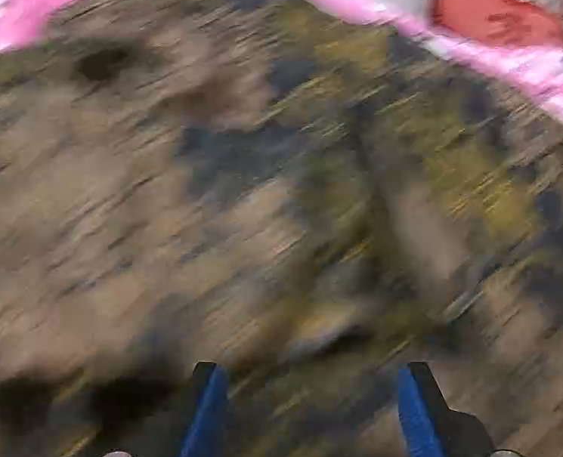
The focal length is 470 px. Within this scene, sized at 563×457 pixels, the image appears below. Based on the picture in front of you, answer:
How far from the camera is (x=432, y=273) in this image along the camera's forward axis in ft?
0.626

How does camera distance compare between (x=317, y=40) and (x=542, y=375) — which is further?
(x=317, y=40)

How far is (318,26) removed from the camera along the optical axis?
0.903 feet

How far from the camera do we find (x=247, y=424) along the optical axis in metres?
0.122

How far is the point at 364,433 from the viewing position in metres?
0.129

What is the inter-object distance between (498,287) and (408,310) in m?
0.061

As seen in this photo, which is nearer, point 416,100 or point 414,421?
point 414,421

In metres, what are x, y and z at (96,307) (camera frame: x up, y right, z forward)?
(-0.022, -0.053, 0.123)

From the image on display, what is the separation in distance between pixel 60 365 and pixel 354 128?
0.179 m

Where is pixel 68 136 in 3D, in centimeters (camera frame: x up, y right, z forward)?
(3.6, -8.3, 16.6)

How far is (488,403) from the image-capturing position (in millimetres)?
149

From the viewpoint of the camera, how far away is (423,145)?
0.252 metres

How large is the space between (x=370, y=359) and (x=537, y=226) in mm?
161

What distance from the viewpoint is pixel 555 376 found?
0.170 m

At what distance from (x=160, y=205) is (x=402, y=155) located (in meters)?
0.141

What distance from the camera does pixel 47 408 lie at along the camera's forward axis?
0.104 meters

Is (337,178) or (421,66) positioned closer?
(337,178)

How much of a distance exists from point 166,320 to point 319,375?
51mm

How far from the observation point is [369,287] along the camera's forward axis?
0.550 ft

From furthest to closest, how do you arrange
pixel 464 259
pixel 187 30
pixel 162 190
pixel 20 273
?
pixel 187 30
pixel 464 259
pixel 162 190
pixel 20 273

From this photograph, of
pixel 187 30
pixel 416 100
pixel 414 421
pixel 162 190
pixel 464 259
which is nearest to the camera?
pixel 414 421

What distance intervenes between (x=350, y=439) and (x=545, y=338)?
0.119 meters

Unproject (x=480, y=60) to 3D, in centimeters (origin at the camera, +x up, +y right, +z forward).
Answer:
(18.9, 21.6, 45.8)
